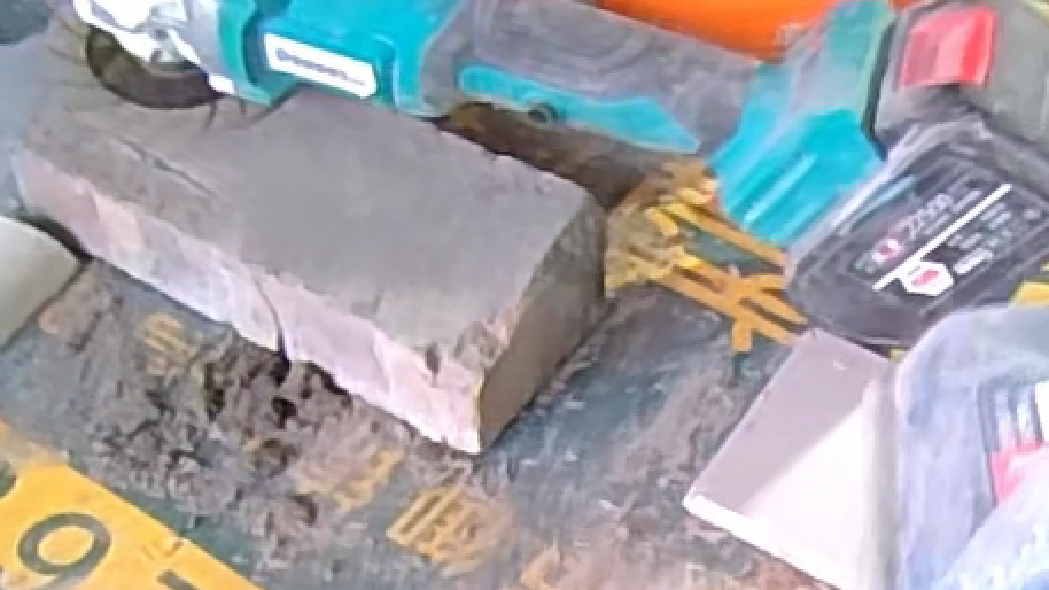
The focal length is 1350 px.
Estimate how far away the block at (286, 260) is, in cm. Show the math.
Edges: (46, 95), (557, 370)
Actual size ≈ 22.5 cm
Apparent size = sqrt((557 - 46)^2 + (370 - 95)^2) = 580 px
Distance from the camera = focal length * actual size / apparent size = 1350 * 22.5 / 580 = 52.4 cm
